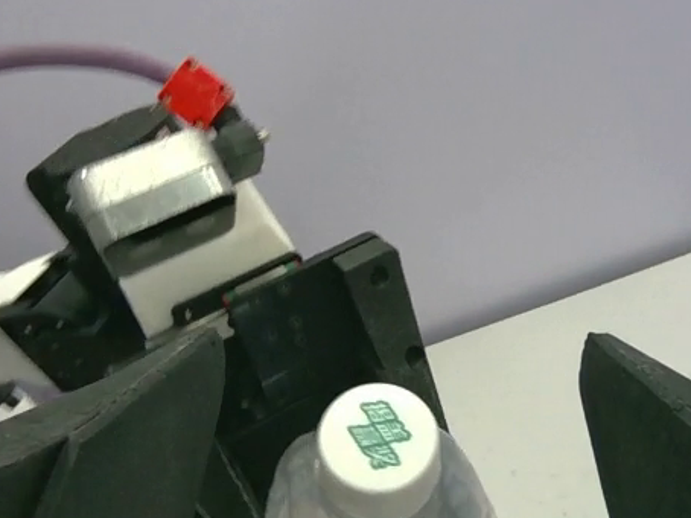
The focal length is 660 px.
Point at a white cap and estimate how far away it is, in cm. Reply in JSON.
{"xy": [376, 436], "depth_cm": 15.8}
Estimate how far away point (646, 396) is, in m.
0.108
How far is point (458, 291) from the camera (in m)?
0.895
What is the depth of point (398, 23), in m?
0.655
